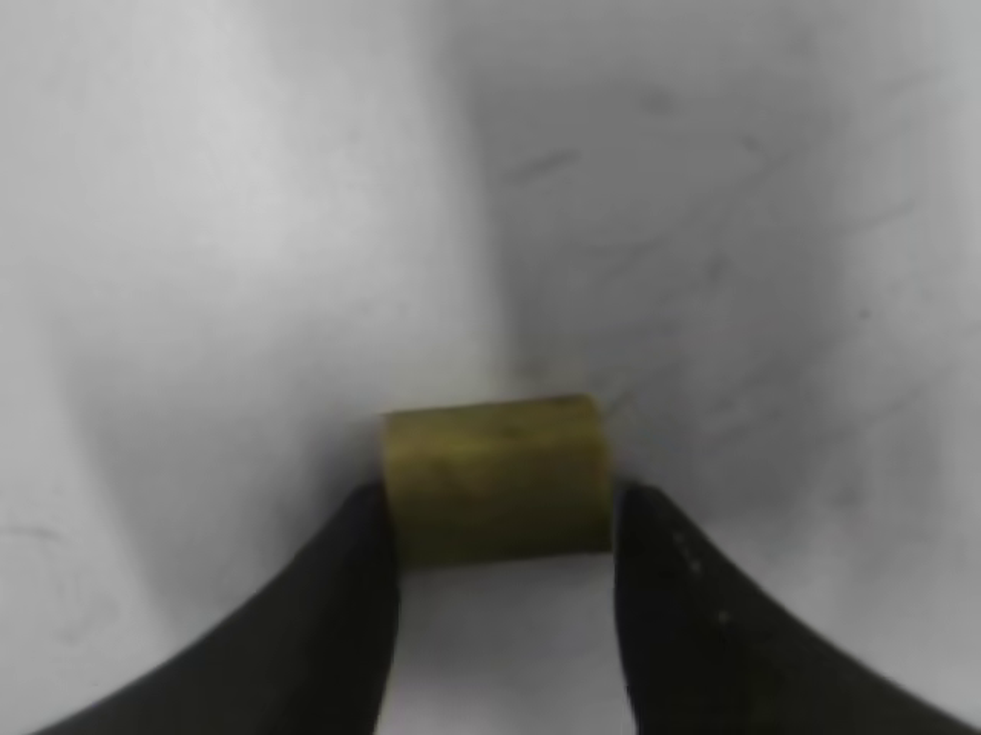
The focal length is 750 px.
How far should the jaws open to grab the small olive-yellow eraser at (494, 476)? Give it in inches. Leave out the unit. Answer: 0.9
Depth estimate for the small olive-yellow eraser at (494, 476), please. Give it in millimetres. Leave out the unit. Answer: 109
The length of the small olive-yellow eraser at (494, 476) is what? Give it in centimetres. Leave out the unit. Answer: 3.3
